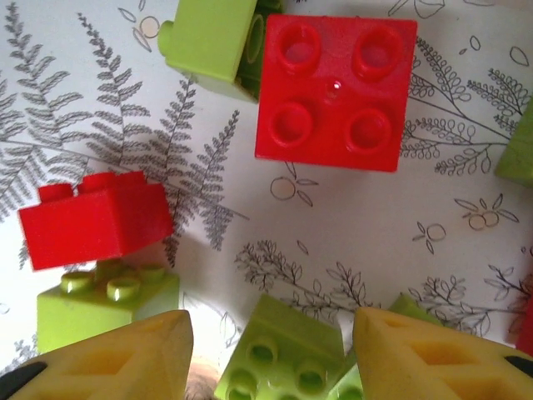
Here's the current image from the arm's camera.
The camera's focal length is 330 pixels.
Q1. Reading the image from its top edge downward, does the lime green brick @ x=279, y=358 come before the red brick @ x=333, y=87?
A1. no

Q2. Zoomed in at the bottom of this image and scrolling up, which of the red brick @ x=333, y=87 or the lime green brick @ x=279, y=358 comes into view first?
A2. the lime green brick

